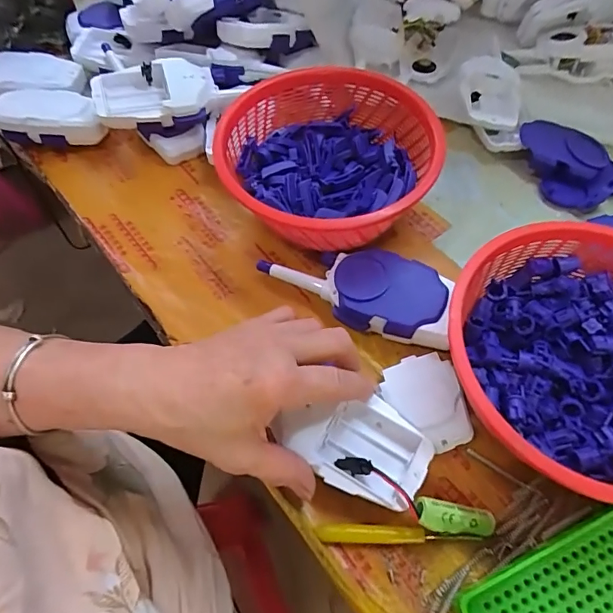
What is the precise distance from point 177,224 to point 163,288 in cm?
6.9

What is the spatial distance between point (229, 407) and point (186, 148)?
0.987 ft

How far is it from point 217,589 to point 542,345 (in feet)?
0.94

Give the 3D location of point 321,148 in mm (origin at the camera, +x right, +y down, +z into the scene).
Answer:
(14, -148, 420)

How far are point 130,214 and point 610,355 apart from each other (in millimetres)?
407

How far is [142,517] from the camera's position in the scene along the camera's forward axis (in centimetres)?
32.5

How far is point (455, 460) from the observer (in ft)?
1.04

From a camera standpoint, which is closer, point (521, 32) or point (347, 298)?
point (347, 298)

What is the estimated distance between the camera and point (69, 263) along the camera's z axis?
1.16m

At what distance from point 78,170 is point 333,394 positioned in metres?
0.35

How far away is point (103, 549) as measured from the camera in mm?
276

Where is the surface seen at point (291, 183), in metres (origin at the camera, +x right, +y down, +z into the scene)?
(-0.012, -0.107, 0.390)

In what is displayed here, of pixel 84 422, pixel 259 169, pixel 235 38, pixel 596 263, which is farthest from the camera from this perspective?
pixel 235 38

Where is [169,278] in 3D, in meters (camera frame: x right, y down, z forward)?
(-0.117, -0.025, 0.396)

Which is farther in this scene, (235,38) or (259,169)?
(235,38)

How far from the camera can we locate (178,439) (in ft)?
0.87

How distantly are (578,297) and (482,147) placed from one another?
8.10 inches

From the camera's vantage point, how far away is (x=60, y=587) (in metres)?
0.24

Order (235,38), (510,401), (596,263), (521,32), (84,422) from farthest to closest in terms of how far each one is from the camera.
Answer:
(521,32)
(235,38)
(596,263)
(510,401)
(84,422)

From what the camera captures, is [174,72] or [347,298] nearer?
[347,298]

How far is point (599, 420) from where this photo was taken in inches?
11.37

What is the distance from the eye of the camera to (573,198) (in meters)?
0.41

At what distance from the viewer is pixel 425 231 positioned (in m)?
0.41
